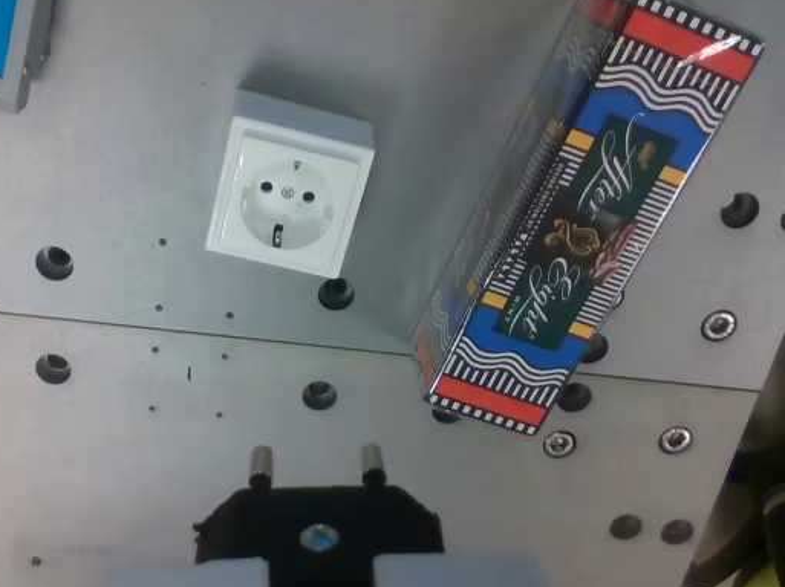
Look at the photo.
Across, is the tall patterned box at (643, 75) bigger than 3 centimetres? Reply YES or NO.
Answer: YES
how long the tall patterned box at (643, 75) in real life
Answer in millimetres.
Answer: 188 millimetres
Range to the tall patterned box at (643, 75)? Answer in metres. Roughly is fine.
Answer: 0.36 metres
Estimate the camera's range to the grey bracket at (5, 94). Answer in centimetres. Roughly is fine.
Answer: 38 centimetres
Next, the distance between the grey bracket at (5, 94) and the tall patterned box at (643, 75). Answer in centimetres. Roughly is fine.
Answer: 25 centimetres
